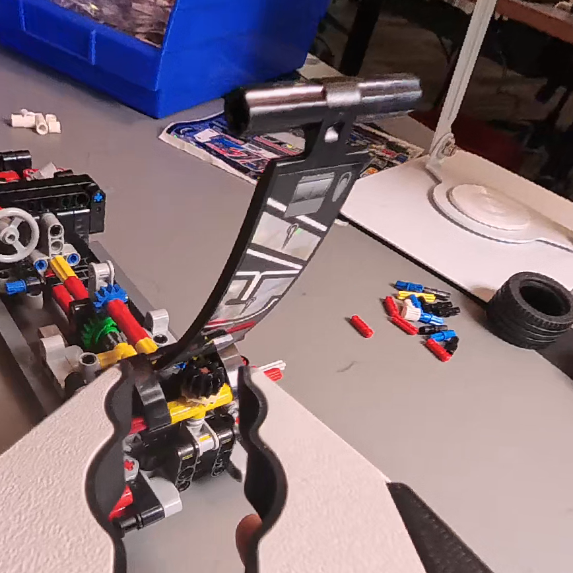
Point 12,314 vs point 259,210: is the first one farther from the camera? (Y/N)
Y

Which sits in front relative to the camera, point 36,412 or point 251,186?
point 36,412

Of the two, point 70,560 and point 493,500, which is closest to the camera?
point 70,560

